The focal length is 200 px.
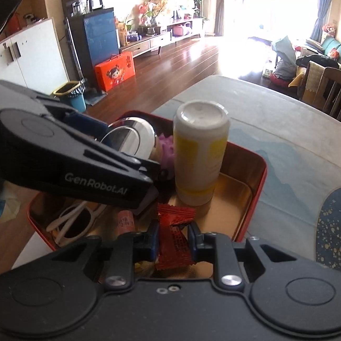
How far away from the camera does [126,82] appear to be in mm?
2041

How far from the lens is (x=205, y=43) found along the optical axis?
3114 mm

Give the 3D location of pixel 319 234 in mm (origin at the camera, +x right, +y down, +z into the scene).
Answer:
(191, 79, 187)

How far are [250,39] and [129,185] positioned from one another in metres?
3.216

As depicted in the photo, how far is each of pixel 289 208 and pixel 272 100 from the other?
10.67 inches

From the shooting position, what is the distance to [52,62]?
1288 millimetres

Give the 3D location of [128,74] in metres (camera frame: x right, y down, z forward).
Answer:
(-0.483, -1.115, 2.030)

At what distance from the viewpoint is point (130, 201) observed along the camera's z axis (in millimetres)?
112

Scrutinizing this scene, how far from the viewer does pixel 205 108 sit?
0.150 metres

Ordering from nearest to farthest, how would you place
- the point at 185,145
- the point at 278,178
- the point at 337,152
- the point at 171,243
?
the point at 171,243 → the point at 185,145 → the point at 278,178 → the point at 337,152

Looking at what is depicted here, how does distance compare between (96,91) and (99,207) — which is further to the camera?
(96,91)

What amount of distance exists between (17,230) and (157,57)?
2728 mm

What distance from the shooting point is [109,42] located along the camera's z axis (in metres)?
1.690

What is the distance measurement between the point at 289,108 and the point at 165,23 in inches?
119.98

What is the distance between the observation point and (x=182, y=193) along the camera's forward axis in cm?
20.6

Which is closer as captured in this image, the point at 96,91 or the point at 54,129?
the point at 54,129

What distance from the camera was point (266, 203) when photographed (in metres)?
0.223
